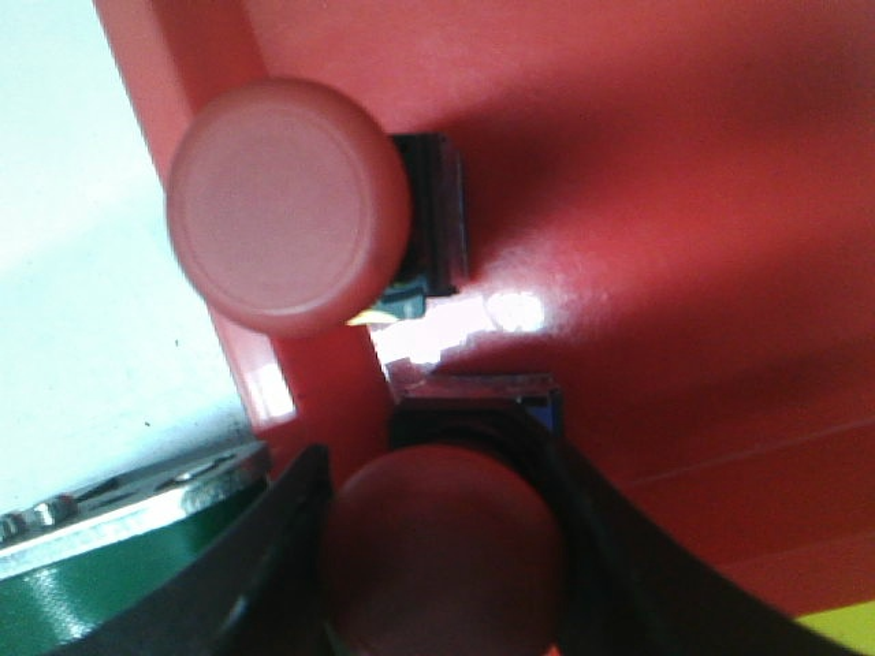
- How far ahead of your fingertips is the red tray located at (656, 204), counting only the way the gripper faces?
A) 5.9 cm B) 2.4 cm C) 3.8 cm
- A
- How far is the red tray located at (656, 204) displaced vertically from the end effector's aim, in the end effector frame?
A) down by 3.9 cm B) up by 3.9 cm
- B
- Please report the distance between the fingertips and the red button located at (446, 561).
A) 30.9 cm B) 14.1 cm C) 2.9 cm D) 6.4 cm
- C
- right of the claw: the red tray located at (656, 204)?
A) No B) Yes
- B
